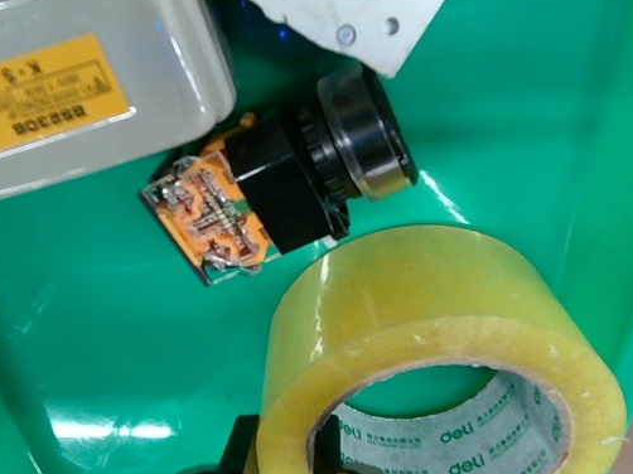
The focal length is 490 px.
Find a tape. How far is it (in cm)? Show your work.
Location: (407, 298)
Endpoints: (266, 376), (614, 380)
Size in the image = √((614 - 266)² + (380 - 376)²) = 348 px
True size ≈ 9.6 cm
Depth = focal length × true size / size in the image = 490 × 9.6 / 348 = 13.5 cm
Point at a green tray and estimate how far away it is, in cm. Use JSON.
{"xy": [77, 363], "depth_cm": 18.3}
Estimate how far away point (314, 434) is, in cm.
13.8
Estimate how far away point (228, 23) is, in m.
0.124
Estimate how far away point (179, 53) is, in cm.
8.8
